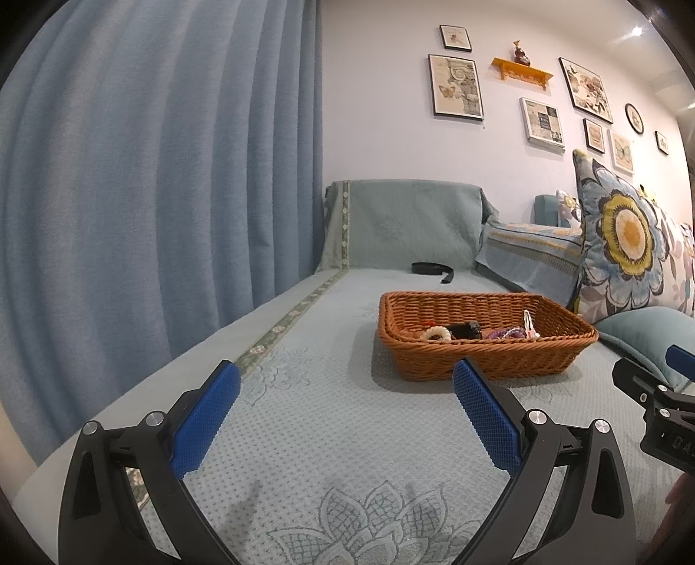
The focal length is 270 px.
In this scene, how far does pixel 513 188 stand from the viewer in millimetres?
1243

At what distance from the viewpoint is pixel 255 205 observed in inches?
29.96

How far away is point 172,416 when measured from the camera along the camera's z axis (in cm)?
6.7

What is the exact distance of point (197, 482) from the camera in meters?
0.137

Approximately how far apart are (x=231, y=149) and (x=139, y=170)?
314 mm

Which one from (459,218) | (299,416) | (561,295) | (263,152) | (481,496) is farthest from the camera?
(459,218)

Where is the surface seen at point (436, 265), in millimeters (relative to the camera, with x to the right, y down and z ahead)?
(396, -97, 1133)

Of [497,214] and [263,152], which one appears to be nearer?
[263,152]

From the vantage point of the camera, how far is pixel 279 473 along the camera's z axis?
6.28 inches

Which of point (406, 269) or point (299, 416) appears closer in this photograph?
point (299, 416)

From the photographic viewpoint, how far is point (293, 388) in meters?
0.278

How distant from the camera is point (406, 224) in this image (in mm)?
1214

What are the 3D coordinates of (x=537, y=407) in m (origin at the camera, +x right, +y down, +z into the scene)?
(0.196, 0.123, 0.202)

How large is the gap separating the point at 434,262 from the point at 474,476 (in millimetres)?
1115

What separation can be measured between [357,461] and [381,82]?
5.610 ft

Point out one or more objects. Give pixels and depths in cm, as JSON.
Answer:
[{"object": "teal quilted sofa cover", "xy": [330, 417], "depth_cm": 22.9}]

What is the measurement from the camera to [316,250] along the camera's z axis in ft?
4.335

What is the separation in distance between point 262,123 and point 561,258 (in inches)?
37.42
